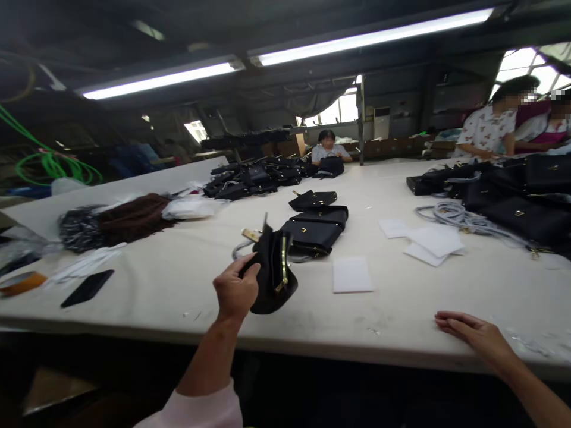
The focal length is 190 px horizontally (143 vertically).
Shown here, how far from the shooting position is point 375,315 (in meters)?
0.42

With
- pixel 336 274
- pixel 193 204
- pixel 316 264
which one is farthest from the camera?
pixel 193 204

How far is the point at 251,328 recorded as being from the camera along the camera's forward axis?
481 mm

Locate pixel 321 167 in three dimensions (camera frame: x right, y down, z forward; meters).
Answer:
(0.342, -0.571, 1.681)

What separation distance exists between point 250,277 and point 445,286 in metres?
0.51

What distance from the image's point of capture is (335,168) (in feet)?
5.16

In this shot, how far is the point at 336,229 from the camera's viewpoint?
2.337 feet

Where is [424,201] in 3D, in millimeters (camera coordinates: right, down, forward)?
(724, -86, 847)

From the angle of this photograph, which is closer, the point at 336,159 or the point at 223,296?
the point at 223,296

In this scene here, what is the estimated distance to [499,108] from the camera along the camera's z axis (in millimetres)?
1050

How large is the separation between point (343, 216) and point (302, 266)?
1.086ft

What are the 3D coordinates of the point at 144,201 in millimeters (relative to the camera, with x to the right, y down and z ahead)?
(-769, -96, 1222)

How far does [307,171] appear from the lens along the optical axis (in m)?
1.69

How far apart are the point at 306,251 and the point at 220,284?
0.39m

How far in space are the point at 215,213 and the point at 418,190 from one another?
3.920ft

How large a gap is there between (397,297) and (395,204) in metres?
0.64

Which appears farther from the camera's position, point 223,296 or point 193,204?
point 193,204

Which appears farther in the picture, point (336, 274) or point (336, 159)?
point (336, 159)

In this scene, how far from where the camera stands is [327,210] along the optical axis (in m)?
0.85

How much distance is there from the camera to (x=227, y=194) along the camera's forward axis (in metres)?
1.43

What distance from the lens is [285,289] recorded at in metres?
0.41

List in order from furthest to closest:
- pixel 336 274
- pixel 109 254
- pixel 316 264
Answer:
1. pixel 109 254
2. pixel 316 264
3. pixel 336 274

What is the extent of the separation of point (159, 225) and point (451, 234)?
1.49m
